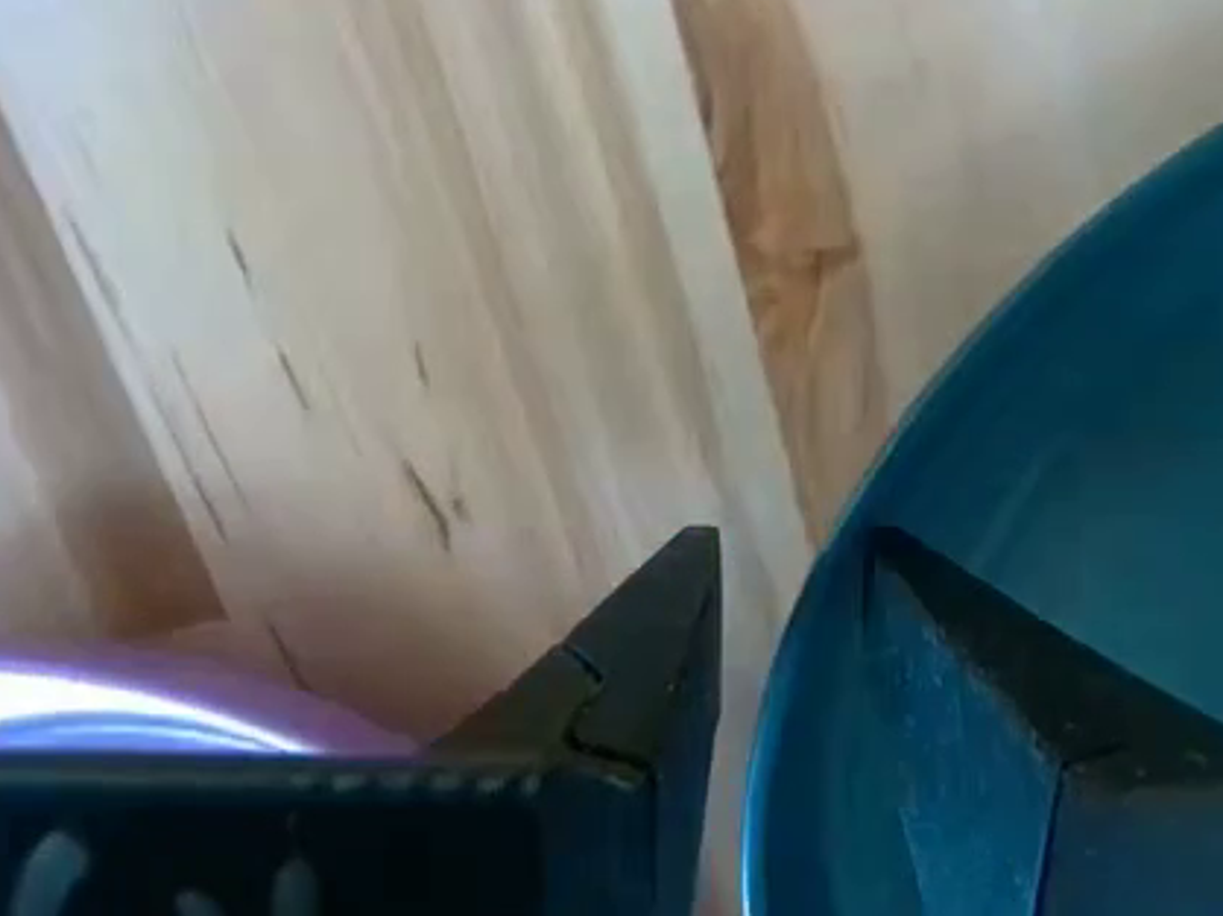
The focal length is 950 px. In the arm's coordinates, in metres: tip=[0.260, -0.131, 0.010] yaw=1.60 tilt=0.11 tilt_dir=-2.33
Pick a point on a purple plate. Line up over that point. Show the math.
Purple plate: pixel (13, 706)
Going straight down, the gripper lands at: (803, 495)
Gap right in the image ≈ -0.108 m
Gap up in the image ≈ -0.026 m
Image right, in the arm's axes = (cos(yaw), sin(yaw)) = (cos(1.60), sin(1.60)) = (-0.029, 1.000)
Image up, in the arm's axes = (-sin(yaw), cos(yaw)) = (-1.000, -0.029)
Move = gap right × image right + gap up × image up = -0.108 × (-0.029, 1.000) + (-0.026) × (-1.000, -0.029) = (0.029, -0.107) m
Goal = tip + move = (0.260, -0.131) + (0.029, -0.107) = (0.289, -0.238) m
Length of the move = √(0.029² + (-0.107)²) = 0.111 m
Lined up before moving (within 0.02 m)? 0.111 ≥ 0.02, so no
